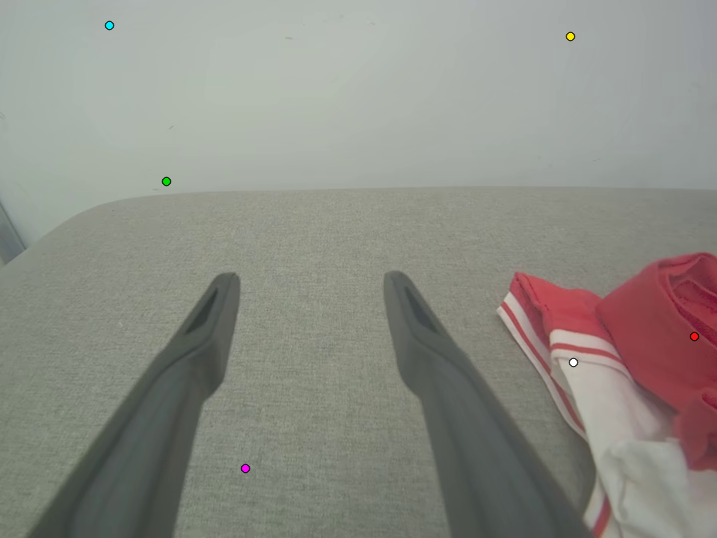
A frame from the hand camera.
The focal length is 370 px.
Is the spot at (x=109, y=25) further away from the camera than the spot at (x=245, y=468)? yes
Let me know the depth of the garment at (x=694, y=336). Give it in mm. 158 mm
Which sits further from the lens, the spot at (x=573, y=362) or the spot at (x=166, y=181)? the spot at (x=166, y=181)
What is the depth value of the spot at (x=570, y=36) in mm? 504 mm
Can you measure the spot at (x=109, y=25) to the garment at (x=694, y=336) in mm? 708 mm
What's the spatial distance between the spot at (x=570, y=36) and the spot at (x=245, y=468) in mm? 636 mm
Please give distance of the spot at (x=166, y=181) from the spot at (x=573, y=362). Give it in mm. 659 mm
